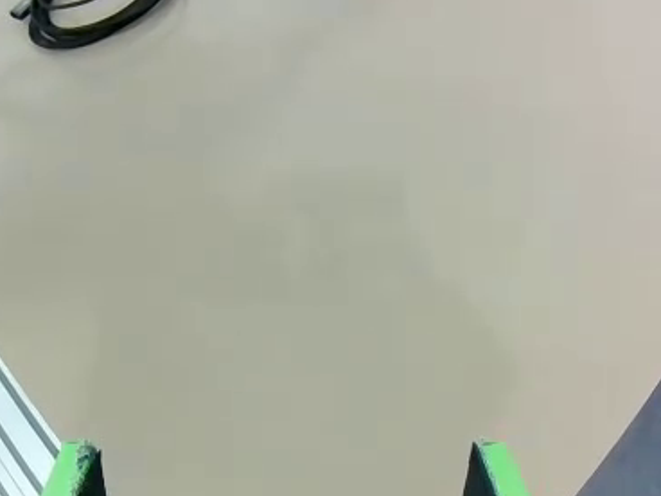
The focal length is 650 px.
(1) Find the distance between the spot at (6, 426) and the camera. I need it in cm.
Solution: 50.1 cm, roughly.
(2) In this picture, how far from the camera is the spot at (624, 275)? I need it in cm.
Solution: It's 33.7 cm away.
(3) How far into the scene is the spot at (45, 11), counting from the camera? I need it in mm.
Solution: 542 mm from the camera.
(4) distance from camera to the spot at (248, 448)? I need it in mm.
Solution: 319 mm or so.
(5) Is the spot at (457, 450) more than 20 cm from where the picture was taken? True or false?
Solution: true
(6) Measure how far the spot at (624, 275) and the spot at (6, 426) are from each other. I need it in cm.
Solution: I get 49.6 cm.
